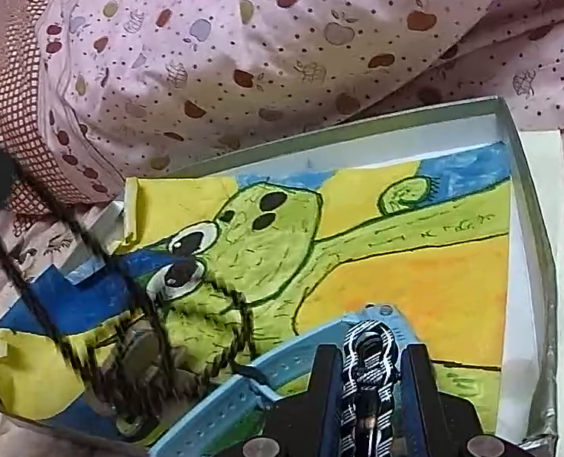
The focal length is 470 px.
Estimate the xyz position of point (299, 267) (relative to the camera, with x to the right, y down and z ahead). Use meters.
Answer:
(0.011, 0.024, 0.289)

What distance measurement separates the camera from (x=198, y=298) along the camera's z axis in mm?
308

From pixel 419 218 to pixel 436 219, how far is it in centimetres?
1.1

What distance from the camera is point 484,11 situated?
27.4cm

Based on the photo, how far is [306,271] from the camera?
0.282 meters

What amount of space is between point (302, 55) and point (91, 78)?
206 millimetres

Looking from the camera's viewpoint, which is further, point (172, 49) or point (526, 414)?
point (172, 49)

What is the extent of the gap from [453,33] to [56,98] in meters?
0.364

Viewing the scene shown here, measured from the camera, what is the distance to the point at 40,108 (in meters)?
0.445

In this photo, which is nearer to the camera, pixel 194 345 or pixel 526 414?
pixel 526 414

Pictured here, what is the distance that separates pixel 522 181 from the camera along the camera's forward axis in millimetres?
228

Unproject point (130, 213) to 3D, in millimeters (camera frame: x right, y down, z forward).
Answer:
(-139, -14, 414)

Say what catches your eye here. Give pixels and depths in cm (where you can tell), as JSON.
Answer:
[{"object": "tray", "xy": [539, 233], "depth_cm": 18.7}, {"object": "black-and-white patterned bracelet", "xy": [369, 440]}, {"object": "light blue watch strap", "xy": [232, 403], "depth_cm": 17.3}, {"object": "beads", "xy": [163, 333]}]

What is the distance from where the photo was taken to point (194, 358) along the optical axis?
262 mm

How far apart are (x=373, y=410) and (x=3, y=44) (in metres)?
0.613

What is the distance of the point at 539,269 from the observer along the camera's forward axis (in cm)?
18.0

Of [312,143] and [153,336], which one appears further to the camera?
[312,143]

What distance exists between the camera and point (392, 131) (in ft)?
1.079
